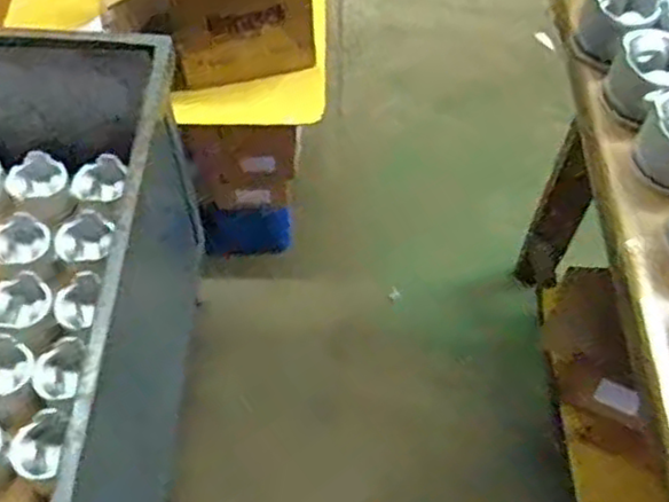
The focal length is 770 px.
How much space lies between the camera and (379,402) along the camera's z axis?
1.768 m

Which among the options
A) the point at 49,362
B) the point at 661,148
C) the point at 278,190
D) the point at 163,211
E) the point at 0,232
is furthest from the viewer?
the point at 278,190

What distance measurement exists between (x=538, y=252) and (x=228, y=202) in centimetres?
65.2

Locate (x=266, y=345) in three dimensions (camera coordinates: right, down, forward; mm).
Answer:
(-152, 213, 1748)

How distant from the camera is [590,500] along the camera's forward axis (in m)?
1.293

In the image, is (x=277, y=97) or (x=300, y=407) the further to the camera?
(x=300, y=407)

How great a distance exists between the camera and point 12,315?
1151mm

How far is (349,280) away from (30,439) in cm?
84.4

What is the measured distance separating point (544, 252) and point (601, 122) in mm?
670

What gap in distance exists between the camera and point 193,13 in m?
1.399

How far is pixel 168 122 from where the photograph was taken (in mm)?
1295

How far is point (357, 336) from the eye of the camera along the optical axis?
1747 mm

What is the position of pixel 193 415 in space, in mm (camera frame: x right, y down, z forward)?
(-319, 373, 1768)

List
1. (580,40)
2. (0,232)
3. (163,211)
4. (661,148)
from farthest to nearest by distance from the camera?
(163,211) → (0,232) → (580,40) → (661,148)

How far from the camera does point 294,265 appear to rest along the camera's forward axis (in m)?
1.712

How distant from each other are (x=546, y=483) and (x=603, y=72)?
1015mm

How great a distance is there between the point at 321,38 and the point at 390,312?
0.612 m

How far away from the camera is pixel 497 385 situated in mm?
1674

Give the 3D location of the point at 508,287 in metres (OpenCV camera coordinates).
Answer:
(0.382, 0.080, 1.684)

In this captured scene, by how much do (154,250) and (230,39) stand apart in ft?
1.367

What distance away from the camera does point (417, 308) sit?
68.46 inches

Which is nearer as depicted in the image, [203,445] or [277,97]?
[277,97]

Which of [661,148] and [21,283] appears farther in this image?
[21,283]
